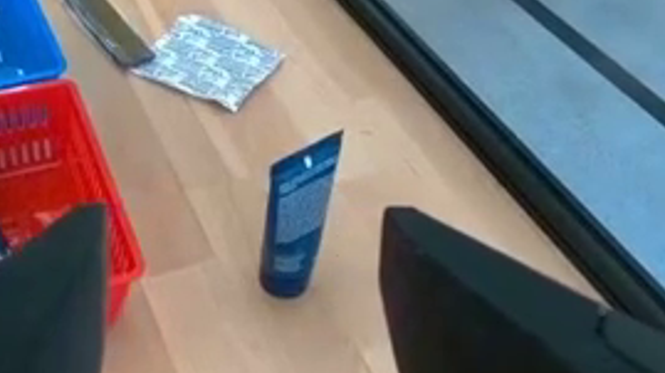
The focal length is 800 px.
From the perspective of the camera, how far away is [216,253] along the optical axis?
46.2 centimetres

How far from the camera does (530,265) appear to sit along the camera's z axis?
500 mm

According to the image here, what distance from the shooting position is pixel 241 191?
1.636ft

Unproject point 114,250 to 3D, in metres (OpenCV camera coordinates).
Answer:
(-0.109, 0.033, 0.397)

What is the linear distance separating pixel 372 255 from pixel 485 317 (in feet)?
1.310

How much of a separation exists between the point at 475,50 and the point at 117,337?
1.787m

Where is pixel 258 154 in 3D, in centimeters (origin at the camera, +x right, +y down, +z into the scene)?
(-4.9, -2.1, 52.4)

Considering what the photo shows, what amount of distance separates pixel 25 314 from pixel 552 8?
7.727 ft

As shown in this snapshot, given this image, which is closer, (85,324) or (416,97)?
(85,324)

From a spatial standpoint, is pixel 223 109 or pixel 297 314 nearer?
pixel 297 314

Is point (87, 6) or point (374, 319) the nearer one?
point (374, 319)

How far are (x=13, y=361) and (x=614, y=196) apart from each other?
1.835 meters

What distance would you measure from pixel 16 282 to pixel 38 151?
42.1 cm

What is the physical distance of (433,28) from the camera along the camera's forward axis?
6.992 feet

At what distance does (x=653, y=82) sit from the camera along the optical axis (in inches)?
83.30

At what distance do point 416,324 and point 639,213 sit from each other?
1780 mm

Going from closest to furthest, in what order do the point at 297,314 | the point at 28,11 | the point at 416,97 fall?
1. the point at 297,314
2. the point at 28,11
3. the point at 416,97

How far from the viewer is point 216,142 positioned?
52.4 centimetres

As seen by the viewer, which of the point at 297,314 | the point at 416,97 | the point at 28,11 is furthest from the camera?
the point at 416,97

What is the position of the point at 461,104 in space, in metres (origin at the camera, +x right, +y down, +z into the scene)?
(0.085, -0.057, 0.569)

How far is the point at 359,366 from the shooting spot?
431mm

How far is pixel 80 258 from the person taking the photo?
84 millimetres

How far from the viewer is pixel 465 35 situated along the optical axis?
2.126 meters
